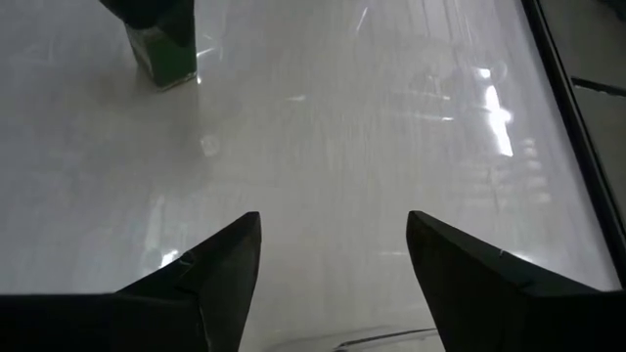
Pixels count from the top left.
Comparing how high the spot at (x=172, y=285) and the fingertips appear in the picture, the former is lower.
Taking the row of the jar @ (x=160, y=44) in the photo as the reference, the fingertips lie below it.
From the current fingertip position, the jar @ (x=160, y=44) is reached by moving 4.9 inches left, 2.5 inches up and 6.4 inches forward.
